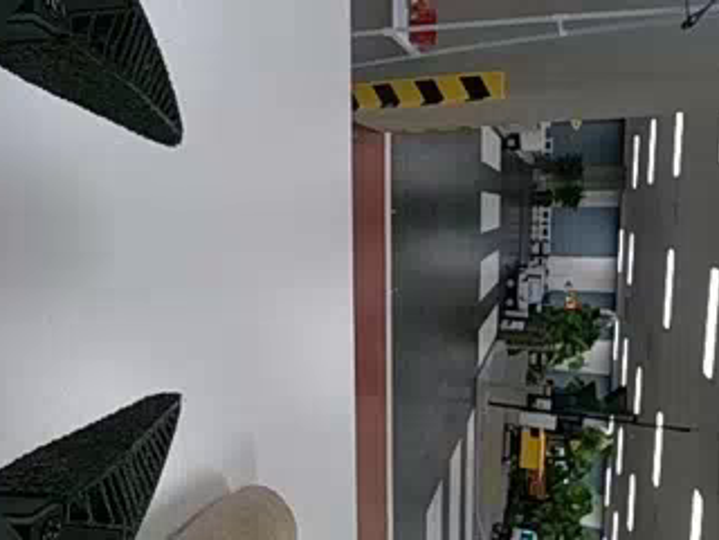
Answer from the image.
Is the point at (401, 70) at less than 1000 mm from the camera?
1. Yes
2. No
2.

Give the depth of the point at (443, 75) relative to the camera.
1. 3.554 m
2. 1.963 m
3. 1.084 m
2.

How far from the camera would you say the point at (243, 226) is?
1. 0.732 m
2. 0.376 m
2.

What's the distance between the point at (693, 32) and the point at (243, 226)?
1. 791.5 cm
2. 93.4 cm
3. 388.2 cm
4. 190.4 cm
4.

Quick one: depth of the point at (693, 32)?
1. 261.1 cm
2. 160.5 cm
2.

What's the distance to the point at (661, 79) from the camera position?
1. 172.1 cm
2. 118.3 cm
1.

